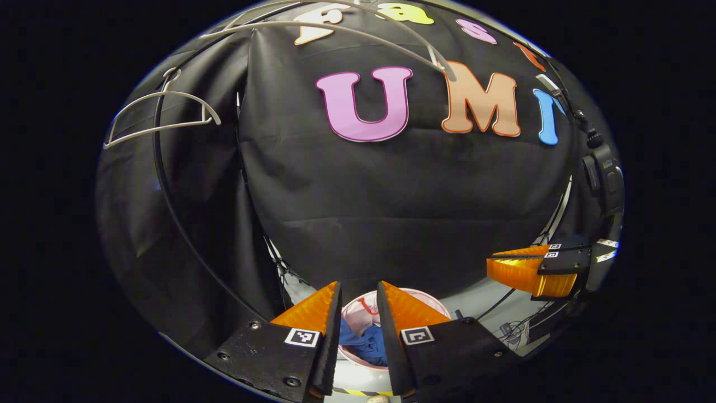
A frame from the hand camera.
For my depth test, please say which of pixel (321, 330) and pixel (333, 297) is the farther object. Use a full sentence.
Looking at pixel (321, 330) and pixel (333, 297), the one further back is pixel (333, 297).
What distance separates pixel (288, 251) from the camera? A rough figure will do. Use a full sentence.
The range from the camera to pixel (288, 251) is 750 mm.
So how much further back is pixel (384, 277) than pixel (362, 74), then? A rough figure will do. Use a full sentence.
The depth gap between pixel (362, 74) and the farther pixel (384, 277) is 342 mm.
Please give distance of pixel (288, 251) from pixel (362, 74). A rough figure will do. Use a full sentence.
Between pixel (288, 251) and pixel (362, 74), the distance is 837 mm.
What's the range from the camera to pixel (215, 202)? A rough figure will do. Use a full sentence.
The estimated depth of pixel (215, 202) from the camera is 469 mm.
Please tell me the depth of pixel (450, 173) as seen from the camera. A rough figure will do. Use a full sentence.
Pixel (450, 173) lies at roughly 493 mm from the camera.
